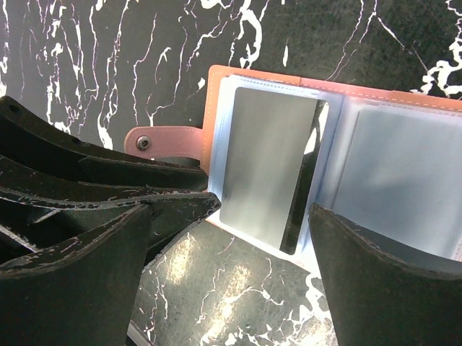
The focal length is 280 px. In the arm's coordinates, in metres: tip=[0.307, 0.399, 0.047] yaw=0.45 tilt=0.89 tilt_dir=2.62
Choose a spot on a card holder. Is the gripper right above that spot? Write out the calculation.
Card holder: pixel (372, 174)
Going straight down, the gripper lands at: (251, 203)
Gap right in the picture: about 0.063 m
Gap up in the picture: about 0.023 m
Picture right, in the arm's axes = (cos(yaw), sin(yaw)) = (cos(0.45), sin(0.45)) = (0.900, 0.435)
Picture up, in the arm's axes = (-sin(yaw), cos(yaw)) = (-0.435, 0.900)
Move = gap right * picture right + gap up * picture up = 0.063 * (0.900, 0.435) + 0.023 * (-0.435, 0.900) = (0.047, 0.048) m
New position = tip + move = (0.307, 0.399) + (0.047, 0.048) = (0.354, 0.447) m
Length of the move = sqrt(0.047^2 + 0.048^2) = 0.067 m
Lined up (within 0.02 m)? 0.067 >= 0.02, so no
